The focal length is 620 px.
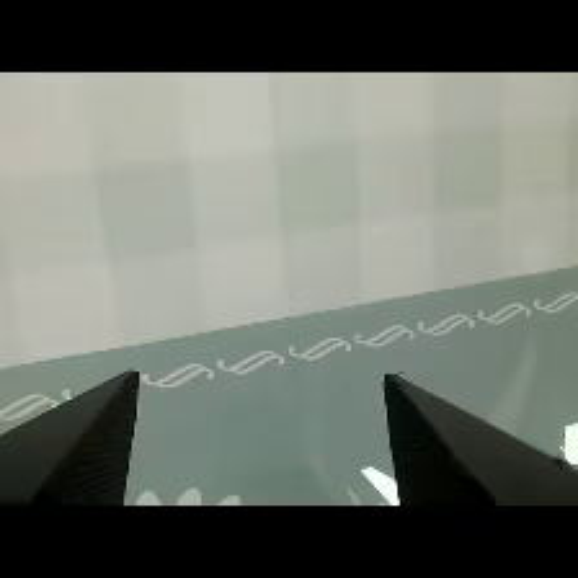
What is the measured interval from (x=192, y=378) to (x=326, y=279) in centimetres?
7.8

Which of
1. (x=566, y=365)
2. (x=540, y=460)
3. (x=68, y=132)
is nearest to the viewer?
(x=540, y=460)

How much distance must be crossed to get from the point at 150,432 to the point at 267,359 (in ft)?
0.207

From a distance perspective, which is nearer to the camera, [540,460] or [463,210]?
[540,460]

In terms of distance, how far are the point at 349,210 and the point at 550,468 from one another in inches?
8.52

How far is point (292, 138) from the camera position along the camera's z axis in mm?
274

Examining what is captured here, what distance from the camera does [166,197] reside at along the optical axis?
10.40 inches

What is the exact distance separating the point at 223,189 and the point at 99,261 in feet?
0.201

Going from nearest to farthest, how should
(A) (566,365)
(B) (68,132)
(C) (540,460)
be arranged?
(C) (540,460) → (B) (68,132) → (A) (566,365)

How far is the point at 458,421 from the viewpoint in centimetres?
9.7

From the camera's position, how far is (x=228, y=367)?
0.289m

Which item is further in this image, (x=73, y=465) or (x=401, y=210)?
(x=401, y=210)

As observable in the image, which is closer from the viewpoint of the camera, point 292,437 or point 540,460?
point 540,460

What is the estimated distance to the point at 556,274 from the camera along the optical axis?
330 mm

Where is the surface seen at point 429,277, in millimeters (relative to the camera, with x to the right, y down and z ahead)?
(80, -11, 309)

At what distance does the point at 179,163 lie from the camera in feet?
0.862

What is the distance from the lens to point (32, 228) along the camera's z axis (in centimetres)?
25.2

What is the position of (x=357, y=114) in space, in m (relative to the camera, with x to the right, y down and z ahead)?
(0.040, -0.083, 0.280)

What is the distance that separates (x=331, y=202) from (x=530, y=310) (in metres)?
0.130

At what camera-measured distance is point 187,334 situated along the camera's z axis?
28.0 centimetres

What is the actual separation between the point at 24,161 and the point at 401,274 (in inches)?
6.98

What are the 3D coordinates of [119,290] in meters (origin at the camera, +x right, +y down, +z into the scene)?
(-0.064, -0.004, 0.267)

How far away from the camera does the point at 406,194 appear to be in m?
0.295
